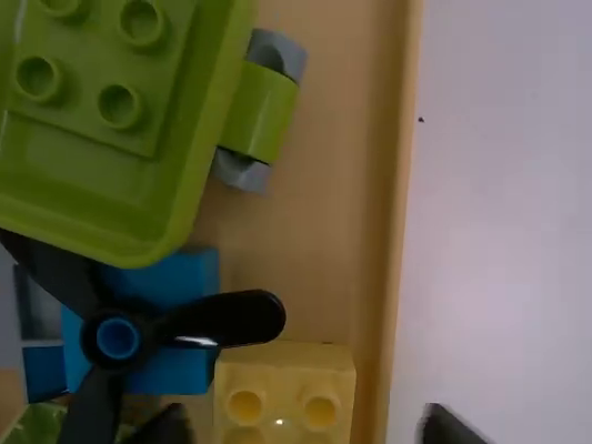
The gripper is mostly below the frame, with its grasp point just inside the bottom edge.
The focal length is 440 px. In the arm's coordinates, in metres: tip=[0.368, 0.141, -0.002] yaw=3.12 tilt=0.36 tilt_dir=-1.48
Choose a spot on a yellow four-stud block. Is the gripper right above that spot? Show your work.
Yellow four-stud block: pixel (283, 432)
Spot straight below the gripper: (304, 423)
Error right in the picture ≈ -0.004 m
Error up in the picture ≈ -0.003 m
Picture right, in the arm's axes = (cos(yaw), sin(yaw)) = (cos(3.12), sin(3.12)) = (-1.000, 0.022)
Picture up, in the arm's axes = (-sin(yaw), cos(yaw)) = (-0.022, -1.000)
Move = error right · picture right + error up · picture up = -0.004 · (-1.000, 0.022) + (-0.003) · (-0.022, -1.000) = (0.004, 0.003) m
Target = tip + move = (0.368, 0.141) + (0.004, 0.003) = (0.372, 0.144) m
Length of the move = √(0.004² + 0.003²) = 0.005 m
Lined up (within 0.02 m)? 0.005 < 0.02, so yes
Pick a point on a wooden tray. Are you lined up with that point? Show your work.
Wooden tray: pixel (403, 167)
Spot straight below the gripper: (304, 423)
Error right in the picture ≈ 0.025 m
Error up in the picture ≈ 0.058 m
Picture right, in the arm's axes = (cos(yaw), sin(yaw)) = (cos(3.12), sin(3.12)) = (-1.000, 0.022)
Picture up, in the arm's axes = (-sin(yaw), cos(yaw)) = (-0.022, -1.000)
Move = error right · picture right + error up · picture up = 0.025 · (-1.000, 0.022) + 0.058 · (-0.022, -1.000) = (-0.026, -0.057) m
Target = tip + move = (0.368, 0.141) + (-0.026, -0.057) = (0.342, 0.084) m
Length of the move = √((-0.026)² + (-0.057)²) = 0.063 m
Lined up (within 0.02 m)? 0.063 ≥ 0.02, so no
